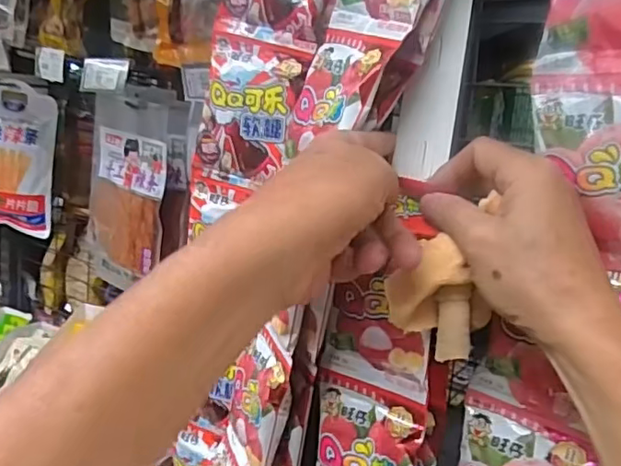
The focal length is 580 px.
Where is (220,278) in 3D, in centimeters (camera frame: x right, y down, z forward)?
(-3.5, 1.8, 22.8)

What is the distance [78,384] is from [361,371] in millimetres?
244

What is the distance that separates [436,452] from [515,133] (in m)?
0.238

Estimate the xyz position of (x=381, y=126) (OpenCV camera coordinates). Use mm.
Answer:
(47, -70, 380)

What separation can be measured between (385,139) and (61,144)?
94.8 cm

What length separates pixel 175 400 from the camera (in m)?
0.221

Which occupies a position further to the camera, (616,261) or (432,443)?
(432,443)

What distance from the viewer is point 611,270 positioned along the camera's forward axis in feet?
1.153

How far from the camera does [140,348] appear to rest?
212 millimetres

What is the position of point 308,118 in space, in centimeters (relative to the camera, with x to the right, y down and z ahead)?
(-0.1, -8.0, 40.1)

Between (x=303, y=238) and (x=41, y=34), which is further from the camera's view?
(x=41, y=34)

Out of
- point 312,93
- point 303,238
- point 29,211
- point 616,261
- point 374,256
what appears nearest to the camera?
point 303,238

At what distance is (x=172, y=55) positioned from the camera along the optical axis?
0.765 m

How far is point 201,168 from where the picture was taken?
48.3cm

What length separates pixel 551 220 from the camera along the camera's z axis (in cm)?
30.1

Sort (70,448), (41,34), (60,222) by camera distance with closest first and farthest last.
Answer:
(70,448), (41,34), (60,222)

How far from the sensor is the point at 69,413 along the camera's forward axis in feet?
0.653

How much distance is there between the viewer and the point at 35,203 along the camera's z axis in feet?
3.464

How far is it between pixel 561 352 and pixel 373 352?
0.473 feet

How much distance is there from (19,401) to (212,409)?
33.7 centimetres

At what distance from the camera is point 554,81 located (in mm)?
347

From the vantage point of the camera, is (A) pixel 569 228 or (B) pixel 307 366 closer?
(A) pixel 569 228

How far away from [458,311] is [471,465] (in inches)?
4.56
